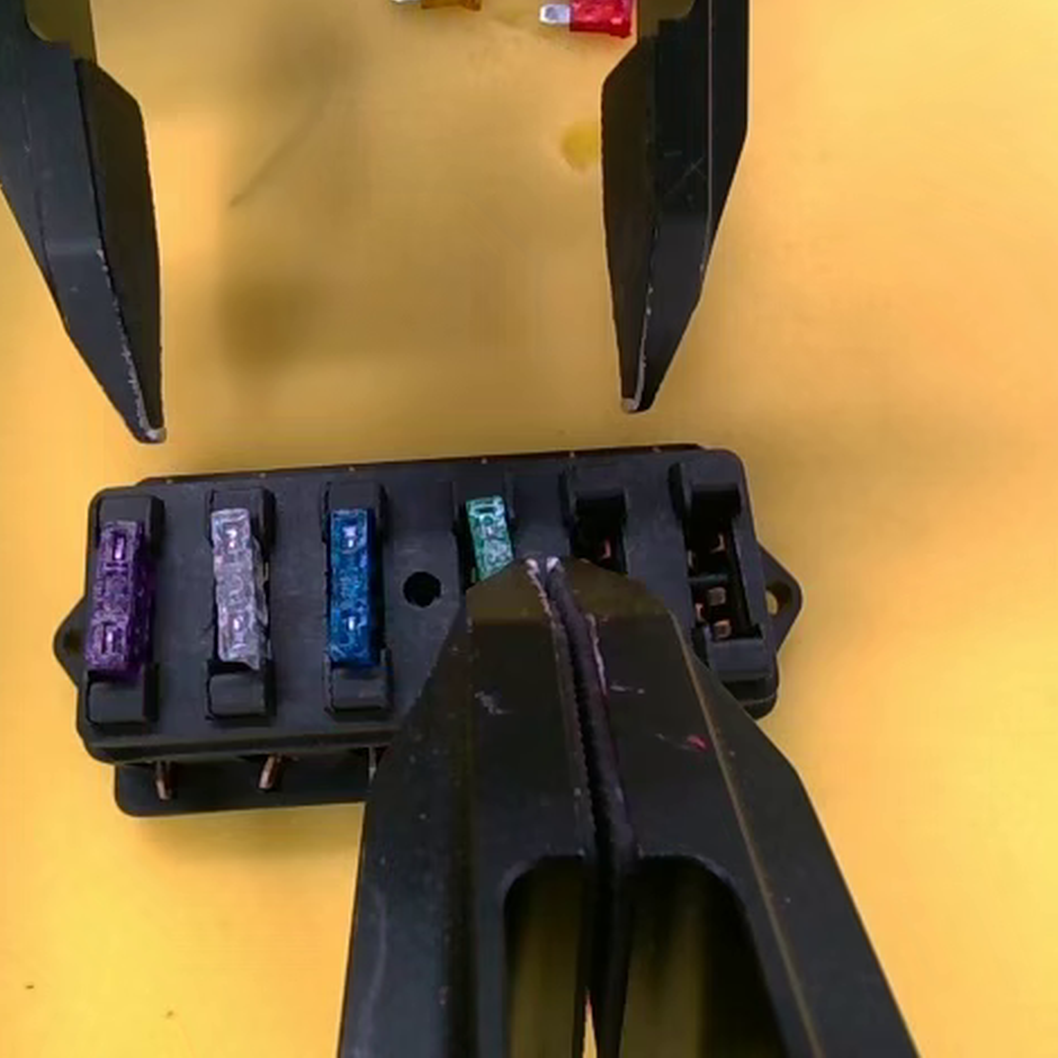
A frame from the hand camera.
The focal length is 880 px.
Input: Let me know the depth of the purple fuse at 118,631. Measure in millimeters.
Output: Approx. 113 mm.
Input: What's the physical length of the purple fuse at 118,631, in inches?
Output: Approx. 0.8 in.
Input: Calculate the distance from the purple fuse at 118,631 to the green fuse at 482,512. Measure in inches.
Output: Approx. 2.0 in.
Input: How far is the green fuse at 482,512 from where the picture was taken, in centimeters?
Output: Approx. 11.9 cm.
